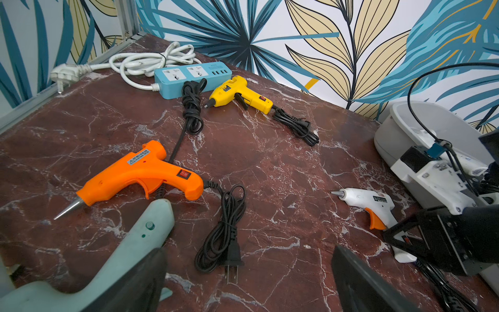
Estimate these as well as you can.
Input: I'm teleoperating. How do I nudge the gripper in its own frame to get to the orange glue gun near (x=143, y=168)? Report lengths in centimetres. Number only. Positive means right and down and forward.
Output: (-13.1, 2.4, 12.4)
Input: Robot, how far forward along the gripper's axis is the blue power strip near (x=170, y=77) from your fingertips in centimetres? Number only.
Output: 29.2
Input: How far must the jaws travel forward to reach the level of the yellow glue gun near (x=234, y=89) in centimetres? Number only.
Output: 33.0
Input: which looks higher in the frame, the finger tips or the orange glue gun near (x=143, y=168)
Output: the orange glue gun near (x=143, y=168)
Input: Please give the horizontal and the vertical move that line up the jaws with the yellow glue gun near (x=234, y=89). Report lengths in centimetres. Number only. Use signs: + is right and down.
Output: (-3.0, -3.7)
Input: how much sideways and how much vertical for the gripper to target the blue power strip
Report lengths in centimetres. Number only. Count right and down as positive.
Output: (-14.7, -6.2)
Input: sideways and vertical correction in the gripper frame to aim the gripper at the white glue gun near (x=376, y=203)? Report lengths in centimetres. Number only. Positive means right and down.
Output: (22.5, 12.1)
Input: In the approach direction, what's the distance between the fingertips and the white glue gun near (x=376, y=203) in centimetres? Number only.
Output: 17.6
